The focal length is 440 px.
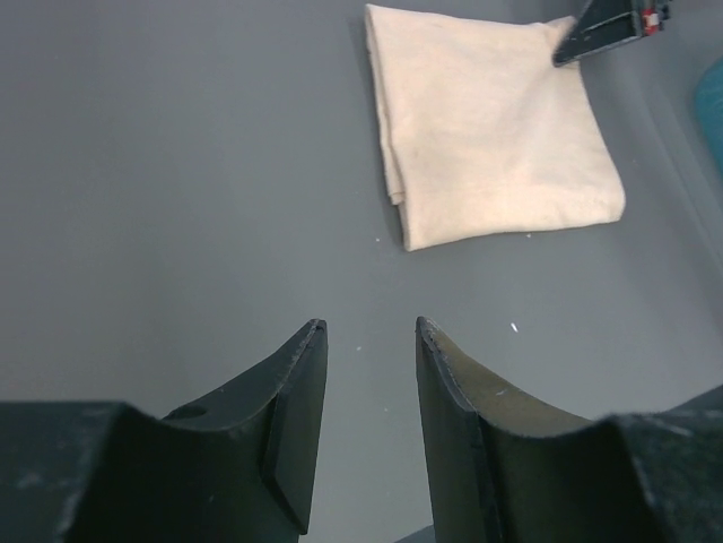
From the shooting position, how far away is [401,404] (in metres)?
0.350

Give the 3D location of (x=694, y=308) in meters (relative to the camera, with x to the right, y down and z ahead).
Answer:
(0.334, 0.037, 0.446)

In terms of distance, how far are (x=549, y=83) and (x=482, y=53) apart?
0.253ft

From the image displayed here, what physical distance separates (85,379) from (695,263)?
569 mm

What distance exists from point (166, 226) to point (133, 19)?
0.189 m

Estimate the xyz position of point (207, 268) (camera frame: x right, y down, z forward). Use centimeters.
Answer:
(-12.3, -0.3, 33.7)

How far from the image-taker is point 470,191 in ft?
1.265

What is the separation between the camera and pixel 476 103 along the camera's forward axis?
16.06 inches

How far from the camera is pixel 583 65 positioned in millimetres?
487

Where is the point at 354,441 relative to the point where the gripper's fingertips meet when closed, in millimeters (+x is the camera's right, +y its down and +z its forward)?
(-11, 109, 185)

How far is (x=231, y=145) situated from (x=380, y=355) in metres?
0.212

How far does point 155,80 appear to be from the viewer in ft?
1.193

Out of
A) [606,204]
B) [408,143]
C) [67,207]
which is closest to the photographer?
[67,207]

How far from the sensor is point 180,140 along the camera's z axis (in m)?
0.356

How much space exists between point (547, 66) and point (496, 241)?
0.652 ft

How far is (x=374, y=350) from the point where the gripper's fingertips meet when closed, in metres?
0.210

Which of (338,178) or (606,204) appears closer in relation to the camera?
(338,178)

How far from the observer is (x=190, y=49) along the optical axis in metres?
0.378

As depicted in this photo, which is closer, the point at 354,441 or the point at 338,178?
the point at 354,441

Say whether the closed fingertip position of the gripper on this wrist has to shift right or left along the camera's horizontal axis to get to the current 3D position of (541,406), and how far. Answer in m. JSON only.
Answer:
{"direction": "right", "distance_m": 0.030}

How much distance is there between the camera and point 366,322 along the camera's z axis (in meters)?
0.358

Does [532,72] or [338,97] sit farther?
[532,72]

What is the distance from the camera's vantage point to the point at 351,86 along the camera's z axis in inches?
16.08

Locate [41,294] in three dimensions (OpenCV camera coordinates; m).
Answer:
(-0.229, 0.016, 0.306)

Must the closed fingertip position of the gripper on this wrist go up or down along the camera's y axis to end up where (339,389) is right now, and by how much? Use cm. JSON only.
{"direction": "down", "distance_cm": 7.1}

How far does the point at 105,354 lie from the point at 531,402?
12.34 inches

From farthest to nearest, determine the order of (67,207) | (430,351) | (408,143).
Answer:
(408,143) → (67,207) → (430,351)
